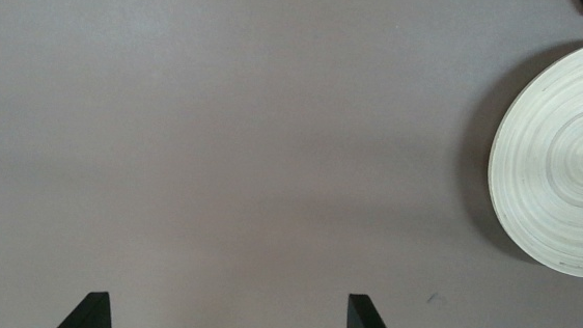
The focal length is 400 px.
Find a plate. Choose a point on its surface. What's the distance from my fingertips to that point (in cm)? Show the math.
Where the fingertips would meet: at (229, 317), depth ≈ 16.4 cm
Plate: at (535, 163), depth ≈ 50.0 cm
Forward = object depth - fingertip depth = 50.0 - 16.4 = 33.6 cm
Right of the fingertips ≈ 36.3 cm
Down from the fingertips ≈ -6.5 cm
Straight-line distance = sqrt(forward^2 + right^2 + down^2) = sqrt(33.6^2 + 36.3^2 + (-6.5)^2) = 49.9 cm
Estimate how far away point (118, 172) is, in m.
0.56
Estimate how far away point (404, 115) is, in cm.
52.4
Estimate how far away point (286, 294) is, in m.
0.59
